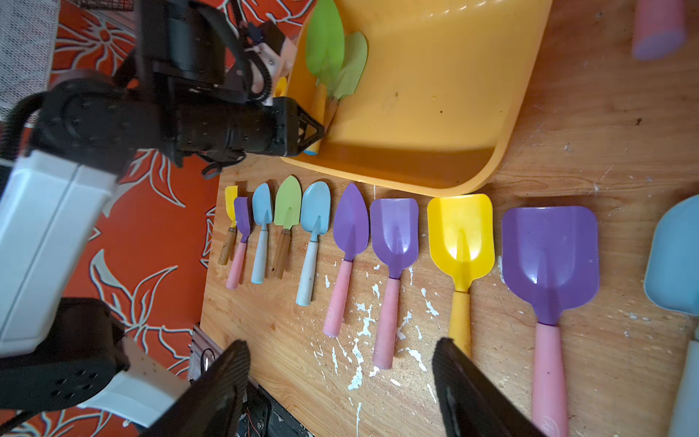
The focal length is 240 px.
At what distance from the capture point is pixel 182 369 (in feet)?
2.386

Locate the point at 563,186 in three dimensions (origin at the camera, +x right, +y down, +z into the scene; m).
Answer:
(0.213, -0.023, 0.235)

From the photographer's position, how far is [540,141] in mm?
250

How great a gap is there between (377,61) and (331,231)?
268 millimetres

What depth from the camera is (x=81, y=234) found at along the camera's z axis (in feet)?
0.714

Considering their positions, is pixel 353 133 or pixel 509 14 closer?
pixel 509 14

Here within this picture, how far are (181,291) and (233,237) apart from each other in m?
0.264

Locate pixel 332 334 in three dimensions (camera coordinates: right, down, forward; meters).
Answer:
(-0.014, 0.163, 0.351)

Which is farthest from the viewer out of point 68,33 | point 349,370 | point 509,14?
point 68,33

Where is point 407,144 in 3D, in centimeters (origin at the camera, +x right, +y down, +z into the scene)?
(9.2, -9.0, 34.5)

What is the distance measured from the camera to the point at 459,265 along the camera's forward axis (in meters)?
0.282

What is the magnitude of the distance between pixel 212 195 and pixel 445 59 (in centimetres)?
71.8

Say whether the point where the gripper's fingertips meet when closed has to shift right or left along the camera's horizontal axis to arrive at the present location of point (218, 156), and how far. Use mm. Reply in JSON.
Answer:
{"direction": "left", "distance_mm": 145}

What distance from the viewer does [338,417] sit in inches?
14.64

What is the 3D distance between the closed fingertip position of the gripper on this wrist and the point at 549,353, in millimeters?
228

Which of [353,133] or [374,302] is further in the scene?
[353,133]

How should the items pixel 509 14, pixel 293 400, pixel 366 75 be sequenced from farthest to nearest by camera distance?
pixel 293 400, pixel 366 75, pixel 509 14

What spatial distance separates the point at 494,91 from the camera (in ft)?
0.923

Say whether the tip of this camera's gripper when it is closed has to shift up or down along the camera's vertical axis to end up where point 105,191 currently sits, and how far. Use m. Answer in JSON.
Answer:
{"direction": "up", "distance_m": 0.069}

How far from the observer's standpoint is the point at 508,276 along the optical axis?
9.73 inches

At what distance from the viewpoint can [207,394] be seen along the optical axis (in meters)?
0.069

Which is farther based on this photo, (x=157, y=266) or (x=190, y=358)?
(x=190, y=358)

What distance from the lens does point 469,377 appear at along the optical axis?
0.237 feet

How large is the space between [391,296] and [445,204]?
0.424 feet

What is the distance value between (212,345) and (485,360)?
66.7 cm

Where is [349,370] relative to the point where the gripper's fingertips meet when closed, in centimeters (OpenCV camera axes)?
(1.1, 17.0, 27.3)

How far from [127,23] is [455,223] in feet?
2.858
